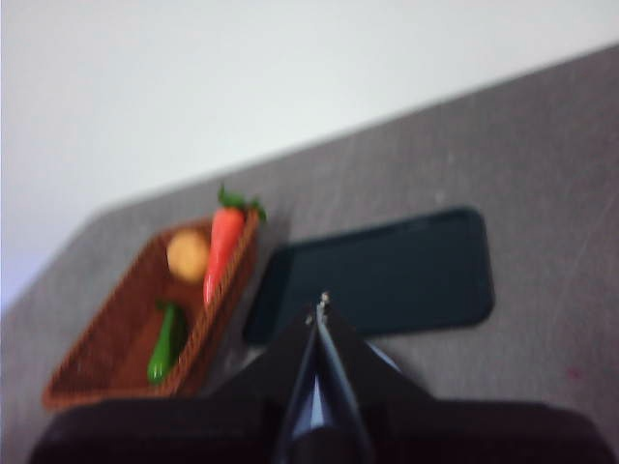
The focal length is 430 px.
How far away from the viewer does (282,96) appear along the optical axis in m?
0.763

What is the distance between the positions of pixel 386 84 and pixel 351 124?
9.3 centimetres

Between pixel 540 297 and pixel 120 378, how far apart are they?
46.2cm

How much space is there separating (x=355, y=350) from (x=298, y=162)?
27.08 inches

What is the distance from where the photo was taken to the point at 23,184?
100.4 centimetres

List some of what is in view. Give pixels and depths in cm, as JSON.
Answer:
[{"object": "pepper", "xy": [166, 342], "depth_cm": 48.0}, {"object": "black tray", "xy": [387, 275], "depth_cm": 46.3}]

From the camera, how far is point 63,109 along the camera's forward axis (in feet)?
2.827

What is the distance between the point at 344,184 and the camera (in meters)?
0.647

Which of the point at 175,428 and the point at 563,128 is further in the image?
the point at 563,128

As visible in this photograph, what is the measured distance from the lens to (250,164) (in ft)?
2.802

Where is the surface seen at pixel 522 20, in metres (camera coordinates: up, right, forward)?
(0.300, 0.293, 0.626)

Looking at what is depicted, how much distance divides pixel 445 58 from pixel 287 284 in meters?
0.433

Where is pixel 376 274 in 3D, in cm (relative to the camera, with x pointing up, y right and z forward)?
(-4.7, 6.5, 47.3)

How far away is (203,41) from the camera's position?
72.5cm

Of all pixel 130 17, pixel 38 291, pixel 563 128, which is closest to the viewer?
pixel 563 128

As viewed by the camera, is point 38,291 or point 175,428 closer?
point 175,428

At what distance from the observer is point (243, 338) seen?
1.602 ft

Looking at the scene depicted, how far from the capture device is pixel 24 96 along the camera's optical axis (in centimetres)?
85.4
